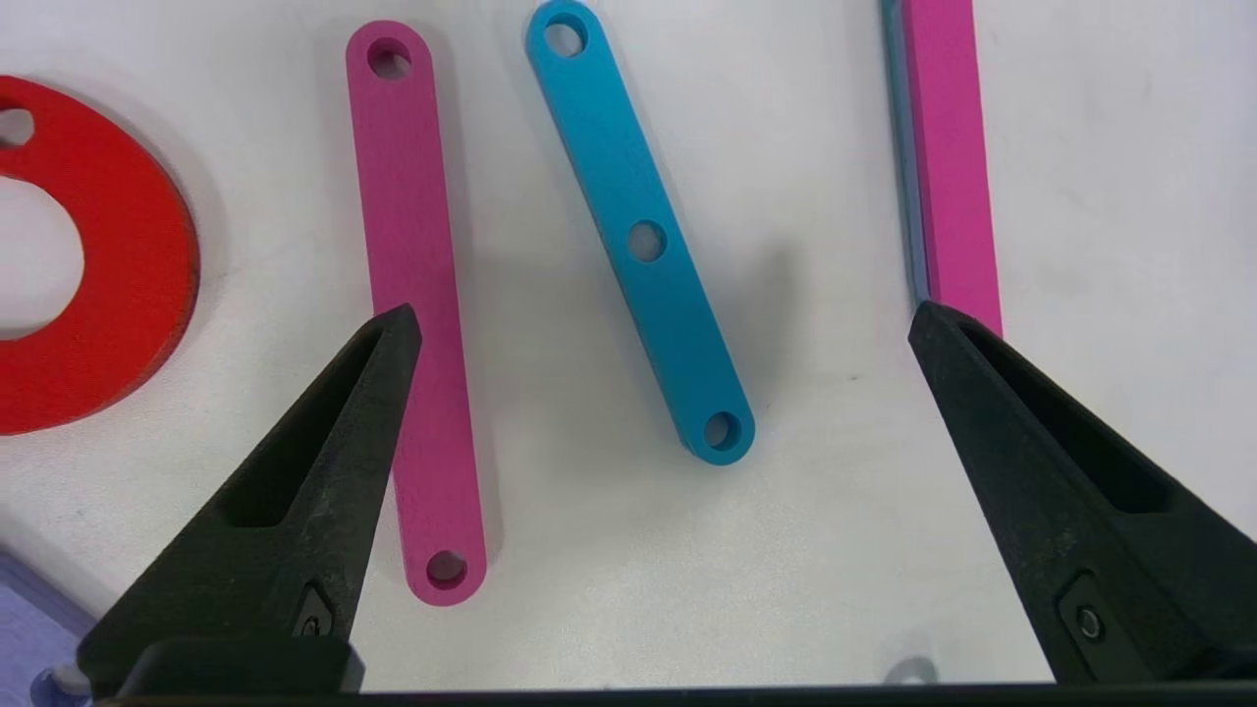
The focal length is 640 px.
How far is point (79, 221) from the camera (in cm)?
12.4
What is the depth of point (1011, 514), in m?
0.091
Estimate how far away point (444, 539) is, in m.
0.139
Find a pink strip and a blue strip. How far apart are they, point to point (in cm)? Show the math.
Pink strip: at (945, 89), depth ~ 16.8 cm
Blue strip: at (582, 86), depth ~ 14.8 cm
Gap in the image plane ~ 9.6 cm
Depth gap = 16.8 - 14.8 = 2.0 cm
Distance = sqrt(gap in the image plane**2 + depth gap**2) = sqrt(9.6**2 + 2.0**2) = 9.8 cm
